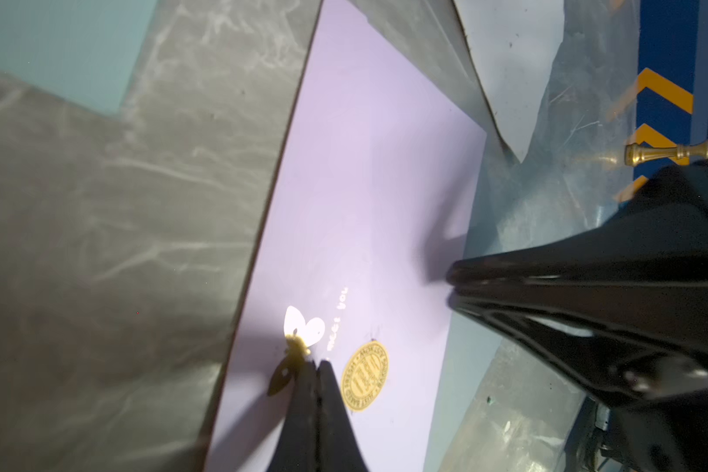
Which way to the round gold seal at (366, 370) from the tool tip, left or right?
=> I'm going with right.
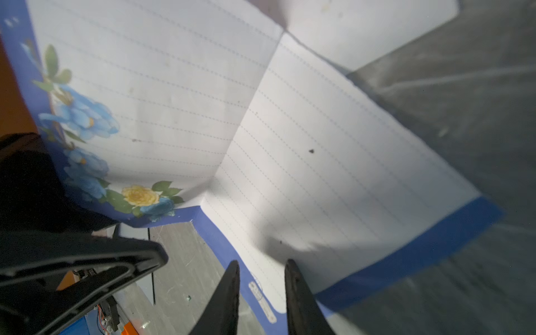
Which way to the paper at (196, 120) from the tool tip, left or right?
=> I'm going with left.
